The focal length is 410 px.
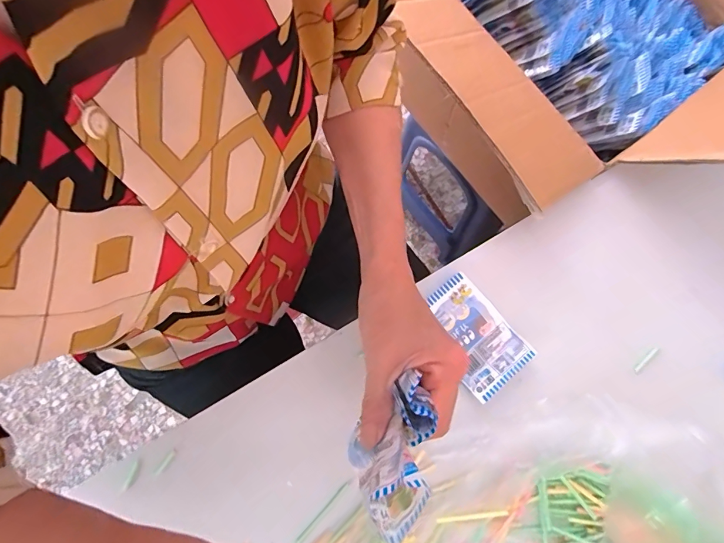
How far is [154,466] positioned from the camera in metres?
0.362

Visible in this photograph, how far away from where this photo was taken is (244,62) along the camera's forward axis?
21.5 cm

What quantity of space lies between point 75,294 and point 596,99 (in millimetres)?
503

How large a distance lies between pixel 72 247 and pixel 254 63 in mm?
129

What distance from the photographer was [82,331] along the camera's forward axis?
0.783 ft

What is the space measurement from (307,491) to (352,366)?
112mm

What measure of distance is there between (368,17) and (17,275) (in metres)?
0.258

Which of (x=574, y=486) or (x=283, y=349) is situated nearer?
(x=574, y=486)

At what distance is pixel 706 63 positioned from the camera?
450 millimetres

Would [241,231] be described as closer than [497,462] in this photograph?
Yes

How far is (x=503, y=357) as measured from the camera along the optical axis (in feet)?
1.206

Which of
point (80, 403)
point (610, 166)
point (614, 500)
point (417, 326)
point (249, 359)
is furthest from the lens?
point (80, 403)

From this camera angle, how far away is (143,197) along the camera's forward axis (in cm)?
21.9

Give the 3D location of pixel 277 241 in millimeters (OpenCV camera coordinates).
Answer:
(-81, -29, 403)

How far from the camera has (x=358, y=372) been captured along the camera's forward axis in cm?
37.2

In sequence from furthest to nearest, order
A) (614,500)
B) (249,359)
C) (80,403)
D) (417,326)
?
(80,403), (249,359), (614,500), (417,326)

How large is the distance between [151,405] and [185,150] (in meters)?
0.999

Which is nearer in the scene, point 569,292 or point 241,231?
point 241,231

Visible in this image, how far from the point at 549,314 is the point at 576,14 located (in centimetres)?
36.9

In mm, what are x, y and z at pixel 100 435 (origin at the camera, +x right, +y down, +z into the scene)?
(-626, 398, 1032)

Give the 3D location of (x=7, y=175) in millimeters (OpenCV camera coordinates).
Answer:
(-148, -40, 183)

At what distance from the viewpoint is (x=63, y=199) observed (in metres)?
0.196

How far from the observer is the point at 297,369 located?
1.279 ft
